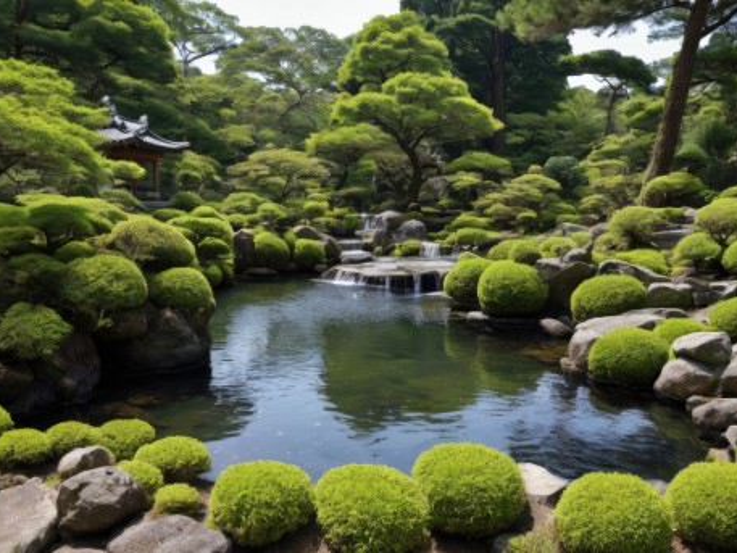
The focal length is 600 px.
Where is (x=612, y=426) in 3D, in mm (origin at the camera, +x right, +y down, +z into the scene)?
(3873, 2383, 9298)

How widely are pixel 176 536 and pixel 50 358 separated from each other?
5.86 metres

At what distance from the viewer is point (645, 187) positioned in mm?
20562

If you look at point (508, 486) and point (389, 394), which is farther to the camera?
point (389, 394)

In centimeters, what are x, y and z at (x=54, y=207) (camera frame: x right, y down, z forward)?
(-603, -134, 1186)

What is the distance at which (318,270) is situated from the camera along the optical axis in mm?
27498

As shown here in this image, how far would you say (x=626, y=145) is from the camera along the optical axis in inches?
1154

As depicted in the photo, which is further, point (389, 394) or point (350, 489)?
point (389, 394)

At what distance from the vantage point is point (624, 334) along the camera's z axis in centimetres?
1089

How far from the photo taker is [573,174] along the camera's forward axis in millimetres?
32907

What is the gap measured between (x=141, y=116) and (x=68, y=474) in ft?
89.4

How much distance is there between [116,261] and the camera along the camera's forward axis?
11.6 meters

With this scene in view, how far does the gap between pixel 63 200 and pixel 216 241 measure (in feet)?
33.2

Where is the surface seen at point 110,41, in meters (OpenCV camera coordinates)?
(-13.20, -12.09, 31.46)

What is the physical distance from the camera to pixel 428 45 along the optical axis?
37.6 m

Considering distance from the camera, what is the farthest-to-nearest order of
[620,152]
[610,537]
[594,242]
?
[620,152]
[594,242]
[610,537]

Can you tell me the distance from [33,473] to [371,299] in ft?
47.8

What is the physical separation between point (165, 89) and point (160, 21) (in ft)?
11.9

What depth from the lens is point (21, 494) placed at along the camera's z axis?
6.48 metres

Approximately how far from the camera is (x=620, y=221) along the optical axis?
1717 centimetres

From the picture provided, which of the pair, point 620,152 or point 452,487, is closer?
point 452,487

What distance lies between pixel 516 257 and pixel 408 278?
5.67 metres

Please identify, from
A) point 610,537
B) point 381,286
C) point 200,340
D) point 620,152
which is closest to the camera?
point 610,537
